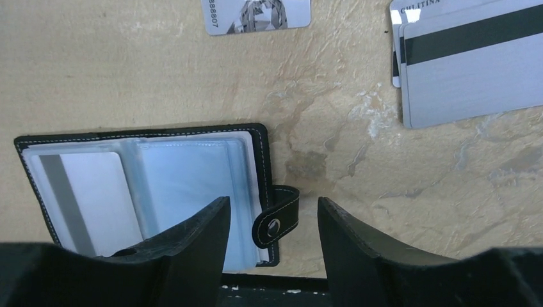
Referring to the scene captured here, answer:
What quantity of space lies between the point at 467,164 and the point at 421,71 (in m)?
0.07

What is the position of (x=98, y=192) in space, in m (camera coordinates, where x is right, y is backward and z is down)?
(-0.117, -0.181, 0.023)

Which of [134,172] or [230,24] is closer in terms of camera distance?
[230,24]

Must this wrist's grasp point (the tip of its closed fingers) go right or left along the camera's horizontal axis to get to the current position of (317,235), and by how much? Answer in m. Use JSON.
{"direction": "right", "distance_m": 0.029}

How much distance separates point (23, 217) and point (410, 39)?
27.2cm

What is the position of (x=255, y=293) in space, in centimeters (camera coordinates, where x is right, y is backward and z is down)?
(-1.5, -20.3, 10.0)

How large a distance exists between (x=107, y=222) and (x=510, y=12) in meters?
0.26

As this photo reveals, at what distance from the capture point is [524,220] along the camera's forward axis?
6.88 inches

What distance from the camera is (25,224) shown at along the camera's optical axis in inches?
7.74

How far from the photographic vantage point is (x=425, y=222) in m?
0.18

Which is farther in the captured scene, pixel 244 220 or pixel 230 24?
pixel 244 220

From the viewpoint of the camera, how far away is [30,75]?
15.7 cm

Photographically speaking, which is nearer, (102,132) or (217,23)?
(217,23)

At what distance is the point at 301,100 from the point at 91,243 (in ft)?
0.59

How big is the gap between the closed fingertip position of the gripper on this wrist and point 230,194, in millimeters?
39

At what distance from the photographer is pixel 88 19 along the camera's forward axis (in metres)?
0.14

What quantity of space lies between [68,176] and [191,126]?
90 mm

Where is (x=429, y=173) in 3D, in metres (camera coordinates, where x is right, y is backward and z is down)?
(0.092, -0.167, 0.009)

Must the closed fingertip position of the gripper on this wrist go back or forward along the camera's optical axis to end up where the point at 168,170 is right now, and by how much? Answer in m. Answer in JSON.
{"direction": "forward", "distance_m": 0.024}

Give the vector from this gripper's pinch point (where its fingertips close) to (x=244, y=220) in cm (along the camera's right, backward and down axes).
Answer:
(-1.9, -3.3, 1.5)

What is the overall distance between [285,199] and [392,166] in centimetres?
6.8

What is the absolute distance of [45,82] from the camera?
0.520ft

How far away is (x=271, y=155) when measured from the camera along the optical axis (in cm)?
16.8

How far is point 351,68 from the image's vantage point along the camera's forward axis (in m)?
0.15

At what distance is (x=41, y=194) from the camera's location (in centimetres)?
18.2
